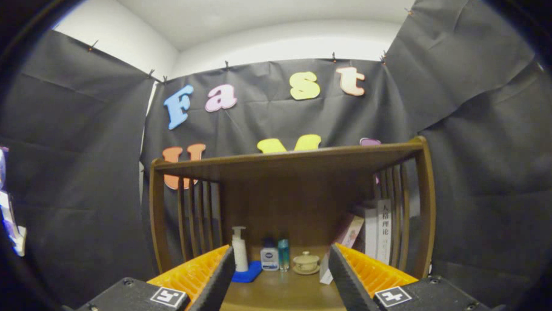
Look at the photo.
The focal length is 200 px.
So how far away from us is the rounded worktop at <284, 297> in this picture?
363 millimetres

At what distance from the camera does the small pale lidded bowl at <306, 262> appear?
494 millimetres

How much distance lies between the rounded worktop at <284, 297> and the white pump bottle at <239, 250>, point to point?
237 millimetres

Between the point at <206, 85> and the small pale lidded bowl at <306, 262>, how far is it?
1455 millimetres

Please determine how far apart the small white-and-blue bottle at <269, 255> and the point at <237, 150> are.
708 millimetres

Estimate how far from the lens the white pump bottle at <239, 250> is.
546 millimetres

